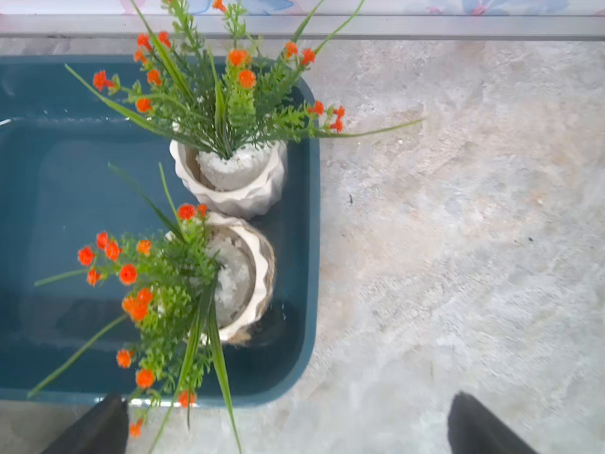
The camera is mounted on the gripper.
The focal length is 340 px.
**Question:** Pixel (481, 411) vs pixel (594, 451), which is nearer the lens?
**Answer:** Pixel (481, 411) is the nearer one.

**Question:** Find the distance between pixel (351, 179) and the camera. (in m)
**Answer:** Estimated at 0.313m.

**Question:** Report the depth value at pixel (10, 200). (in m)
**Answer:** It's about 0.312m away.

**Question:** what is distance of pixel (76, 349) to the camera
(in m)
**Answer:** It's 0.294m away.

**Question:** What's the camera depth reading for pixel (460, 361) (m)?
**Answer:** Estimated at 0.291m.

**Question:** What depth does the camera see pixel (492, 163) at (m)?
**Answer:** Maybe 0.314m.

